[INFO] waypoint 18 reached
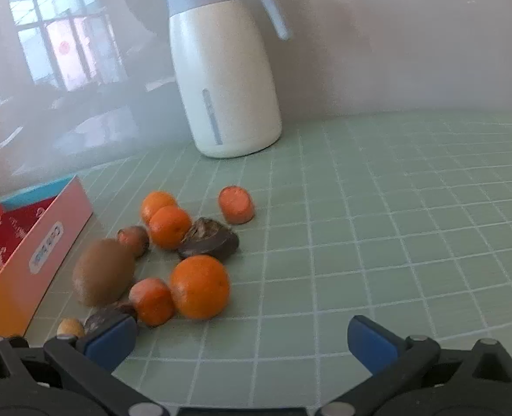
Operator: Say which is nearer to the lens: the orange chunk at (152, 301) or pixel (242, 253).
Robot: The orange chunk at (152, 301).
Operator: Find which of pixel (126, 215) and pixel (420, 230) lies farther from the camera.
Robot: Pixel (126, 215).
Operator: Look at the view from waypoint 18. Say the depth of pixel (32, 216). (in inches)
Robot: ~15 inches.
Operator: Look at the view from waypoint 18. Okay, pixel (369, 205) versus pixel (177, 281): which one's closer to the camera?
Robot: Pixel (177, 281).
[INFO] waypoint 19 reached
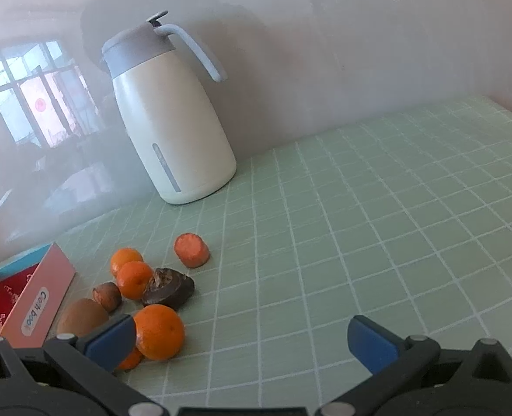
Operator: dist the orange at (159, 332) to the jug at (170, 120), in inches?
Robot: ~11 inches.
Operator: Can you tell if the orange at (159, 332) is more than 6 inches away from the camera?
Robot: Yes.
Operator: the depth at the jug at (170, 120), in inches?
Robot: ~16 inches.
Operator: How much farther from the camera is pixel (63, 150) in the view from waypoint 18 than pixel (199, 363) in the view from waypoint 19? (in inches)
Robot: 14 inches.
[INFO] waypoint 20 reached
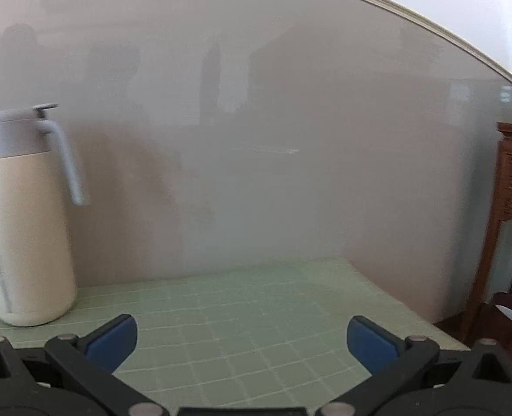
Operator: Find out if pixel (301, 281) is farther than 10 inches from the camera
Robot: Yes.
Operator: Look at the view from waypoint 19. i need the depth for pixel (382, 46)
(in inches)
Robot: ~18 inches.
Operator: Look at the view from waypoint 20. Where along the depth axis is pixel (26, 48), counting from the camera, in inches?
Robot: ~14 inches.
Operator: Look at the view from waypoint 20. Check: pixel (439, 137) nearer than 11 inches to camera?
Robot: No.
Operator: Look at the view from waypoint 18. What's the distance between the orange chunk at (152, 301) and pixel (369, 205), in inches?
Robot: ~8 inches.
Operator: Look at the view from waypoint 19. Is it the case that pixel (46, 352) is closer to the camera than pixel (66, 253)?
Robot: Yes.
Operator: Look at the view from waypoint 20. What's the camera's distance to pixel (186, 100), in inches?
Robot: ~18 inches.
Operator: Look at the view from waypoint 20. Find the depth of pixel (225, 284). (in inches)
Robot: ~18 inches.
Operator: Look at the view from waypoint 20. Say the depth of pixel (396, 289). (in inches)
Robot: ~27 inches.
